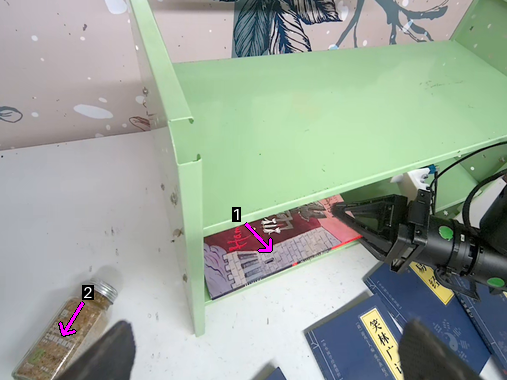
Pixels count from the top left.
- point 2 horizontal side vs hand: left
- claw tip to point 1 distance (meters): 0.267
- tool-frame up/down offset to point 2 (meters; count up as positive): -0.227
